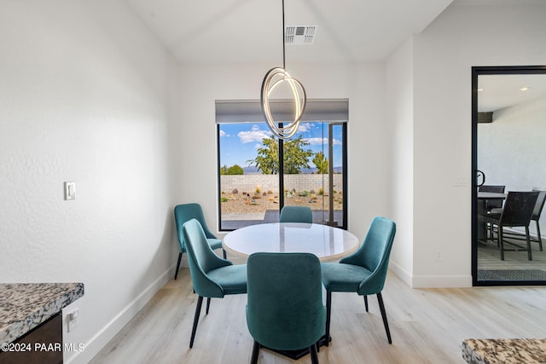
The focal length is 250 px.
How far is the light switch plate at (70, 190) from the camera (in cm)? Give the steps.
Edge pixels: (69, 181), (70, 200)
True span ≈ 11.9 cm
Span in the image = sqrt((70 - 69)^2 + (200 - 181)^2) = 19 px
Depth = focal length * true span / span in the image = 250 * 11.9 / 19 = 156.6 cm
